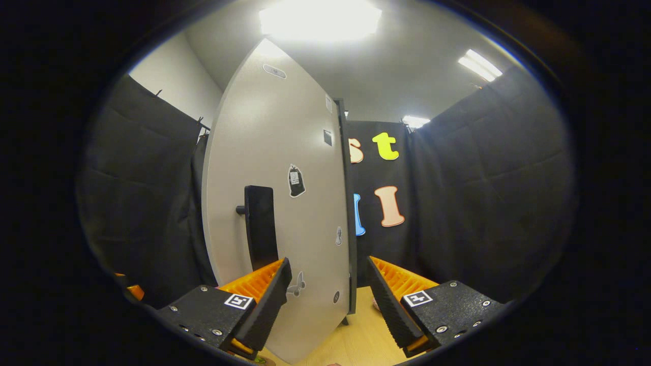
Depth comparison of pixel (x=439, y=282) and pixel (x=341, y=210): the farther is pixel (x=439, y=282).
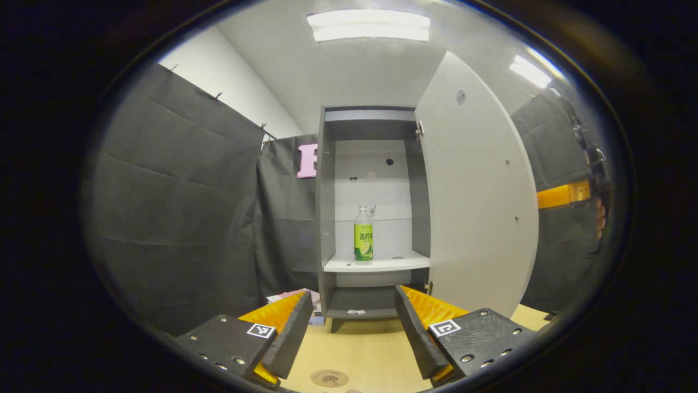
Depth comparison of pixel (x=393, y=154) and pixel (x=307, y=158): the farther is pixel (x=307, y=158).
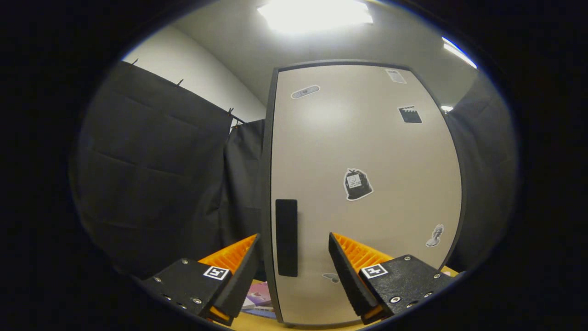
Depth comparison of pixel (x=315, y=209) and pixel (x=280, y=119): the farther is pixel (x=280, y=119).
